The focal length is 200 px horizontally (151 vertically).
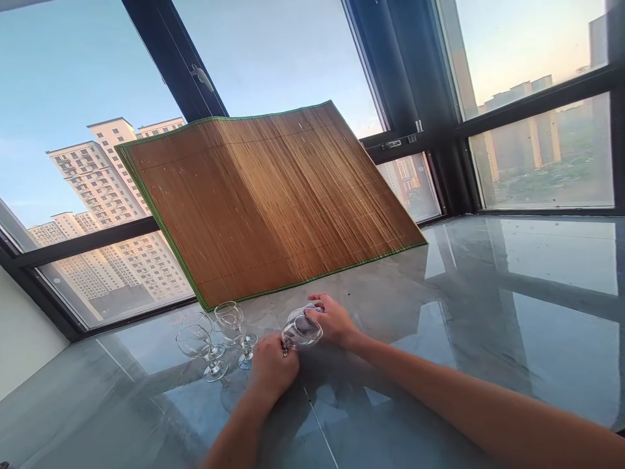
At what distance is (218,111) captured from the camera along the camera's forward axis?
2.128 feet

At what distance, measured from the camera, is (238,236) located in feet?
2.16

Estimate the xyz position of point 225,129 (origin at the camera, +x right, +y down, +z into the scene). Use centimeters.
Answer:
(-29.9, -48.0, 64.5)

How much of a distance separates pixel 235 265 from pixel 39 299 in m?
0.81

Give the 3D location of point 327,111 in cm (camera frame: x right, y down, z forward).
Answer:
(4.9, -63.3, 83.1)

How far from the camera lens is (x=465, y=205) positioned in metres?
1.11

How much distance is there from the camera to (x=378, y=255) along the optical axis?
31.93 inches

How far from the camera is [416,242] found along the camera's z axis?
863mm

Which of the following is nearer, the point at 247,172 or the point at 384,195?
the point at 247,172

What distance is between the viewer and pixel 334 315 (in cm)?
39.4

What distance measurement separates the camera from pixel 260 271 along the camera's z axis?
0.68 metres

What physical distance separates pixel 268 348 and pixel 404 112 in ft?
3.76

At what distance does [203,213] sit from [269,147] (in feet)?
1.31

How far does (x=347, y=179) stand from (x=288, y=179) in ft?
0.73

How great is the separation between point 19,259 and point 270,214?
97.3cm

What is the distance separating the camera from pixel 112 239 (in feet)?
1.95

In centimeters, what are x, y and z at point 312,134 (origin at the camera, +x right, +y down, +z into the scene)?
(-0.8, -50.3, 79.2)

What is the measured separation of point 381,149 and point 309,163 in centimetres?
31.5

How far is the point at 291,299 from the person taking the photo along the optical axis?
0.63 metres
